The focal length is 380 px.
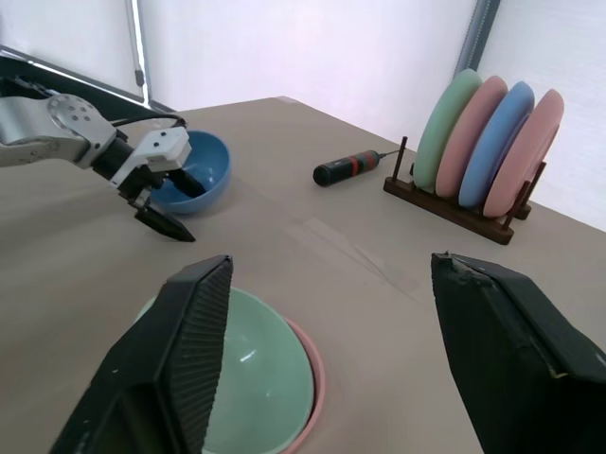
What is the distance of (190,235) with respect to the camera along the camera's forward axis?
44.9cm

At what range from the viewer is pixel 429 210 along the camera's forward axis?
0.59 metres

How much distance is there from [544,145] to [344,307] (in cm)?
34.0

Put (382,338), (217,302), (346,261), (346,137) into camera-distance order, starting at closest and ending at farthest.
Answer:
1. (217,302)
2. (382,338)
3. (346,261)
4. (346,137)

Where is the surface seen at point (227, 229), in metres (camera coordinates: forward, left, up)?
(0.477, 0.090, -0.004)

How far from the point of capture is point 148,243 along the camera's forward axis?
0.43 metres

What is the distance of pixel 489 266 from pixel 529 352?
0.02 metres

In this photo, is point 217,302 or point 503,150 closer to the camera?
point 217,302

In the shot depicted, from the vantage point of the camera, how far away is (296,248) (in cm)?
46.5

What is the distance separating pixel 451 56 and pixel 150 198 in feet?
2.76

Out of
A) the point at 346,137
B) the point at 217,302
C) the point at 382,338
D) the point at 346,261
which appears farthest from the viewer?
the point at 346,137

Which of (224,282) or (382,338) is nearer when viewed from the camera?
(224,282)

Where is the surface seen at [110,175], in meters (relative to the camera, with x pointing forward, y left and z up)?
(0.414, 0.210, 0.057)

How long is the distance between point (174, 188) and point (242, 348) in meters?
0.26

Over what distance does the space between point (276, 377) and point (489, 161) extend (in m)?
0.39

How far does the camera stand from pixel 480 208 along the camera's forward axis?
55.5 centimetres

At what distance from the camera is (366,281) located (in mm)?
431

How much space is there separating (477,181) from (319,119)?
1.462 ft

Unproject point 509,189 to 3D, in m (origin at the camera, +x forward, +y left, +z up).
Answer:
(0.489, -0.278, 0.049)

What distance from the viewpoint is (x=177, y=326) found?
0.07 m

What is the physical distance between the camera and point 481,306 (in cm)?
7.3

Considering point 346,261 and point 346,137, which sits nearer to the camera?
point 346,261

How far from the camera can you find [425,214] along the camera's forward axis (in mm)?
580
